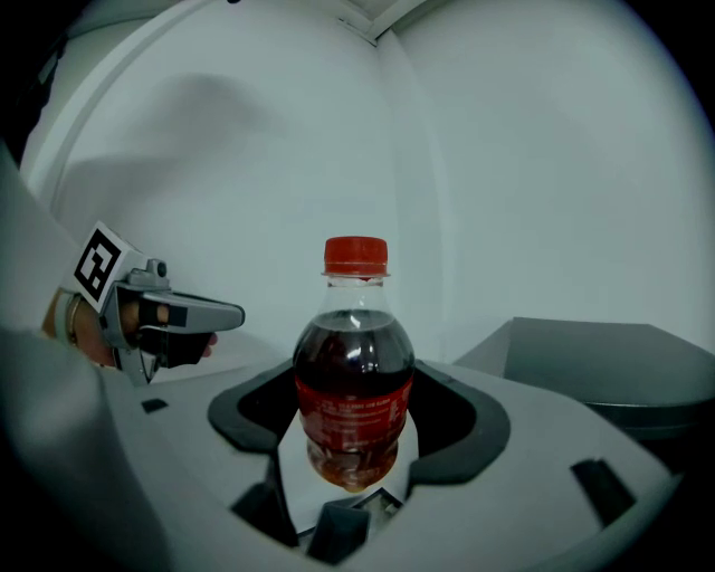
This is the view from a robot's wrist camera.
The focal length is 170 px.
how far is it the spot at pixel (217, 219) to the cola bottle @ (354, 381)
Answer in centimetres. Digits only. 35.0
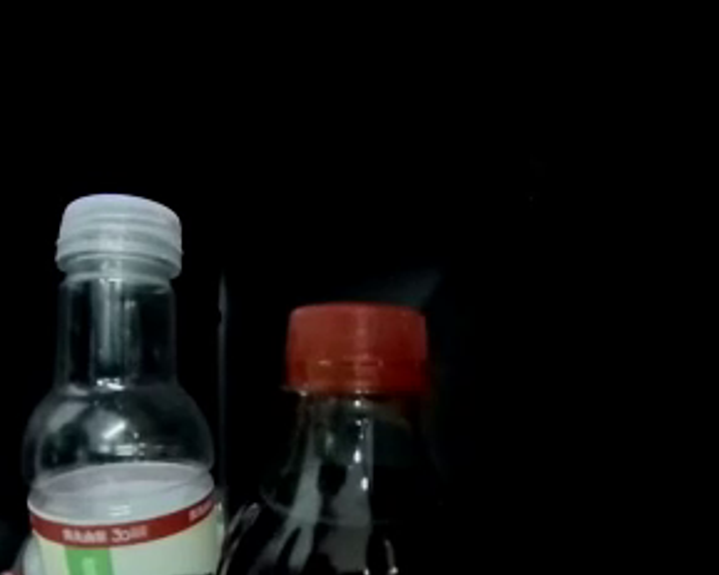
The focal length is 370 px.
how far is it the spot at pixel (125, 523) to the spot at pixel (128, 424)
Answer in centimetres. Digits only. 2.9
